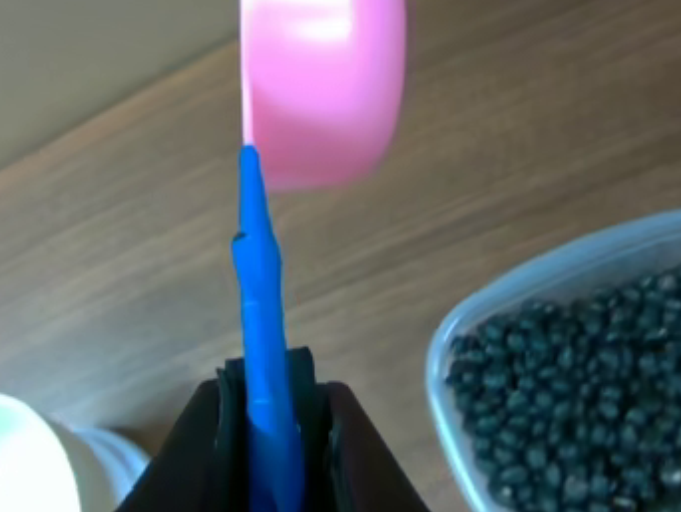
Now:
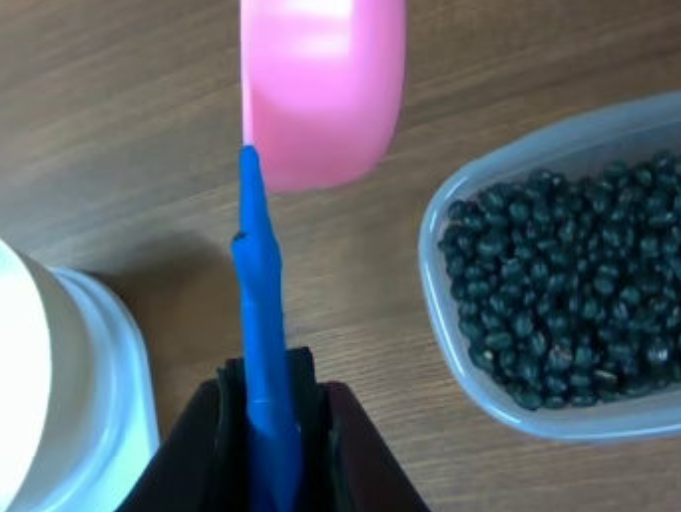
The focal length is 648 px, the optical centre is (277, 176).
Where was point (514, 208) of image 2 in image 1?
[512, 338]
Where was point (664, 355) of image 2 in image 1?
[679, 476]
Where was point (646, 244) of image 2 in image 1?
[644, 362]
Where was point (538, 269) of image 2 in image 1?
[543, 398]
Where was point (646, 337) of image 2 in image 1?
[658, 459]
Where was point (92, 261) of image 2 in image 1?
[115, 417]
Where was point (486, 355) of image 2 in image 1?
[505, 491]
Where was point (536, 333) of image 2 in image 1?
[550, 464]
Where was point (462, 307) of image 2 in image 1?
[476, 443]
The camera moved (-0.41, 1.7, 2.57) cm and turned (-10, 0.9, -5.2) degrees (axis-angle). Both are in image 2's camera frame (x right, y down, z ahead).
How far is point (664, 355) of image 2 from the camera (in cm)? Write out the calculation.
In image 1: (679, 476)
Lens distortion: small
Corrected for the turn = (679, 476) rotated by (10, -0.9, 5.2) degrees = (618, 377)
Disparity in x = 618 − 664 = -46 px
Pixels from centre = 618 − 277 = 341 px
Depth = (focal length × move right − pixels from centre × move ahead) ÷ disparity = (648 × (-0.41) − 341 × 2.57) ÷ (-46) = (-265.68 − 876.37) ÷ (-46) = -1142.05 ÷ (-46) = 24.8 cm
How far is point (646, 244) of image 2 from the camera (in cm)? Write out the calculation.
In image 1: (644, 362)
Lens distortion: small
Corrected for the turn = (644, 362) rotated by (10, -0.9, 5.2) degrees = (605, 274)
Disparity in x = 605 − 646 = -41 px
Pixels from centre = 605 − 277 = 328 px
Depth = (focal length × move right − pixels from centre × move ahead) ÷ disparity = (648 × (-0.41) − 328 × 2.57) ÷ (-41) = (-265.68 − 842.96) ÷ (-41) = -1108.64 ÷ (-41) = 27.0 cm
